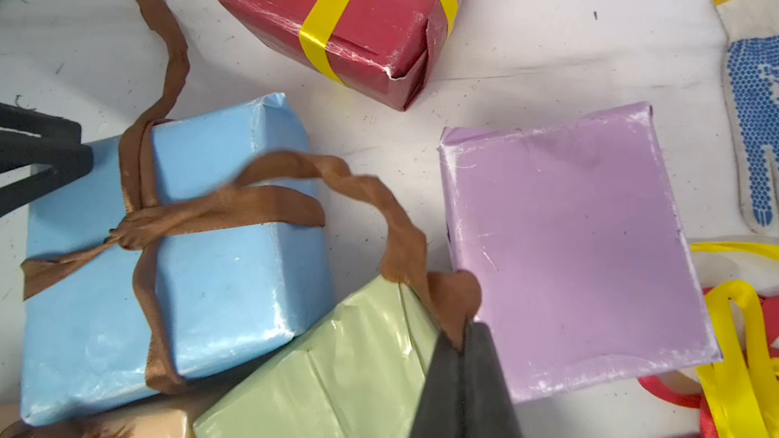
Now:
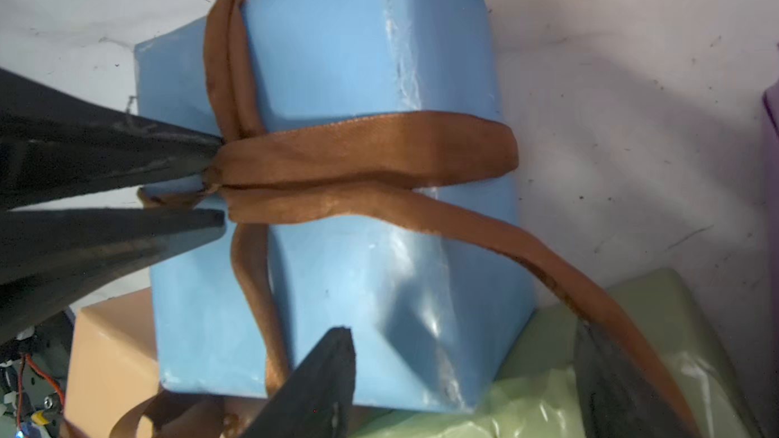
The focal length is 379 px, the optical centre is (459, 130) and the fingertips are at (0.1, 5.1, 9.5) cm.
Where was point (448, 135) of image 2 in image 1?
[285, 198]
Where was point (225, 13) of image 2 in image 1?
[138, 134]
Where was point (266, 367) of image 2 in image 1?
[147, 360]
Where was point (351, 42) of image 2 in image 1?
[228, 154]
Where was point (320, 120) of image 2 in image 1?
[202, 196]
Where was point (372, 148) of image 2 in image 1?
[240, 204]
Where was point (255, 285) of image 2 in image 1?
[150, 296]
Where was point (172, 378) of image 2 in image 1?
[40, 408]
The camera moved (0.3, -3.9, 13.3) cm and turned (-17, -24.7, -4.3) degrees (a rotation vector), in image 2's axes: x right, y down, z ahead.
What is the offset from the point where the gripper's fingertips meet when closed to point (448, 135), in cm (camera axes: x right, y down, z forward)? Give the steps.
Match in image 1: (285, 198)
Lens distortion: small, but non-square pixels can throw off triangulation
Estimated depth ≈ 10.8 cm
Right of the camera = (x - centre x) × depth / focal length = (448 - 459) × 10.8 / 379 = -0.3 cm
Down from the camera = (y - centre y) × depth / focal length = (135 - 130) × 10.8 / 379 = 0.1 cm
Offset = (right, down, depth) - fingertips = (-0.3, 0.1, 10.8) - (0.1, 5.1, 9.5) = (-0.4, -5.0, 1.3) cm
Between the fingers? no
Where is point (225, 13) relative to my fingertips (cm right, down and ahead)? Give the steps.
Match in image 1: (138, 134)
Lens distortion: small
Corrected for the turn = (138, 134) rotated by (17, 24.7, 4.3) degrees = (351, 14)
Parallax in x = 351 - 225 = 126 px
Pixels from centre = 351 - 459 = -108 px
Depth = (focal length × move right - pixels from centre × move ahead) / parallax = (379 × 0.3 - (-108) × 13.3) / 126 = (113.7 - (-1436.4)) / 126 = 1550.1 / 126 = 12.3 cm
Right of the camera ≈ -7.6 cm
Down from the camera ≈ -3.5 cm
Offset = (right, down, depth) - fingertips = (-7.6, -3.5, 12.3) - (0.1, 5.1, 9.5) = (-7.7, -8.6, 2.8) cm
Between the fingers? no
